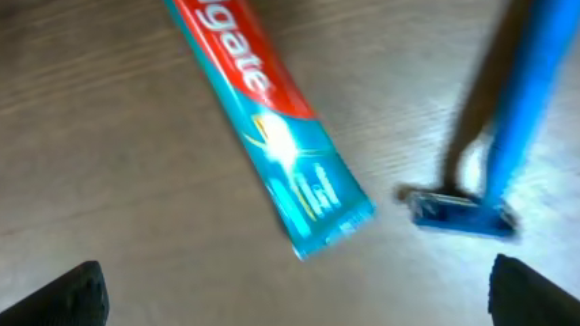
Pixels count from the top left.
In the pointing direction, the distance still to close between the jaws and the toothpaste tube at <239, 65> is 0.05 meters.
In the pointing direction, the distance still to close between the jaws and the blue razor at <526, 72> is 0.06 meters.
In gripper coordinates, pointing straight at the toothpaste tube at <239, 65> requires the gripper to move up.
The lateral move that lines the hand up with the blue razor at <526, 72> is 0.08 meters to the right.
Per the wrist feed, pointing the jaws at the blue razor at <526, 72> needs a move up.
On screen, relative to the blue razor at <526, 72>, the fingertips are lower.
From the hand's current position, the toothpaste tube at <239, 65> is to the left.
